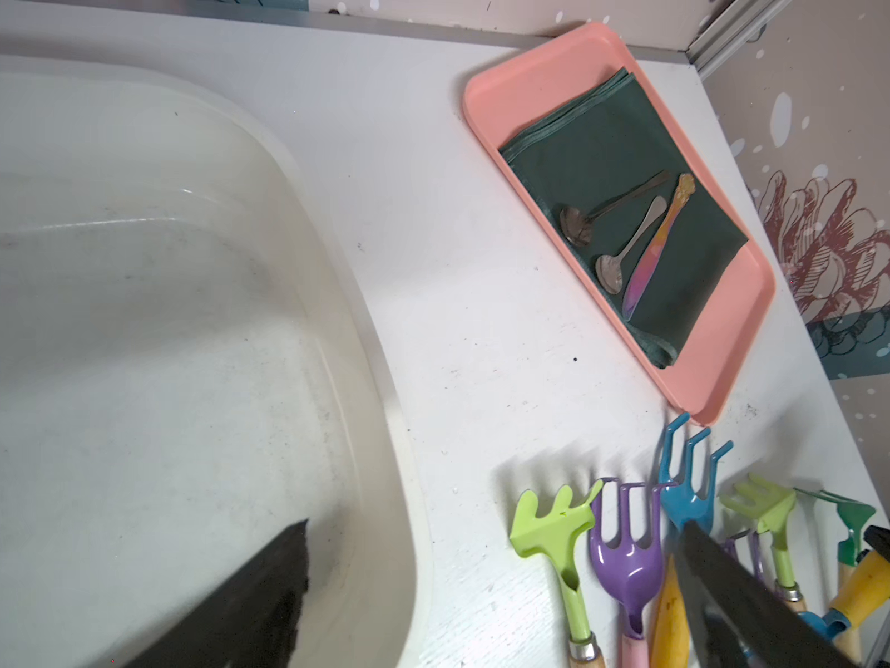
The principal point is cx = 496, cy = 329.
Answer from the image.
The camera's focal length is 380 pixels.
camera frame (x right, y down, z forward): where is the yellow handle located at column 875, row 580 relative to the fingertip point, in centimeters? (30.0, 13.6, 19.8)
